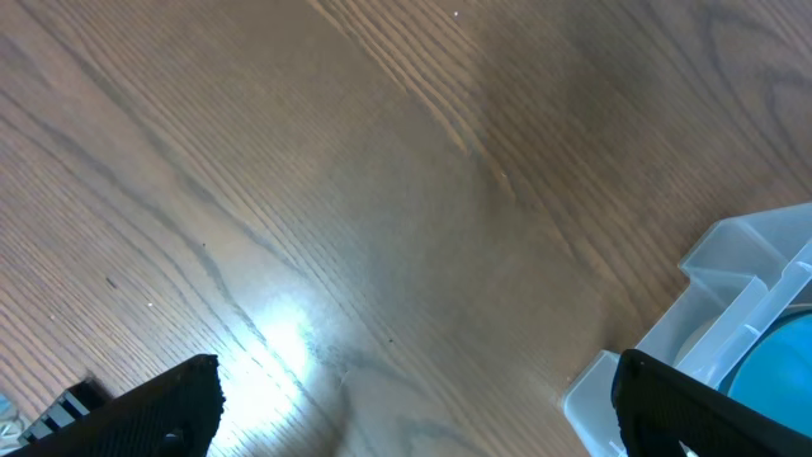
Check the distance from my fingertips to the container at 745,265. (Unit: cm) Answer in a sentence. The container at 745,265 lies roughly 41.5 centimeters from the fingertips.
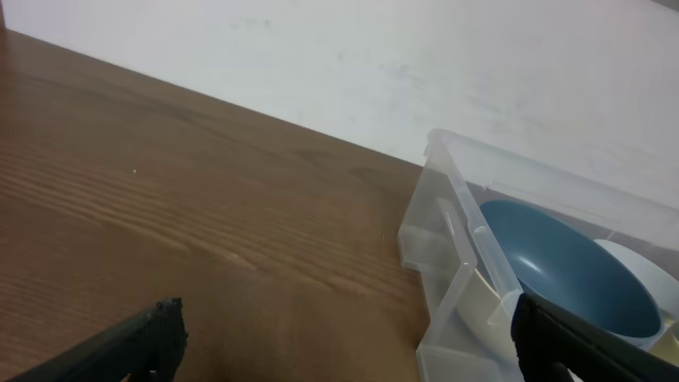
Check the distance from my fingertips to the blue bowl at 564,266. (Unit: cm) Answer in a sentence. The blue bowl lies roughly 36.2 centimeters from the fingertips.
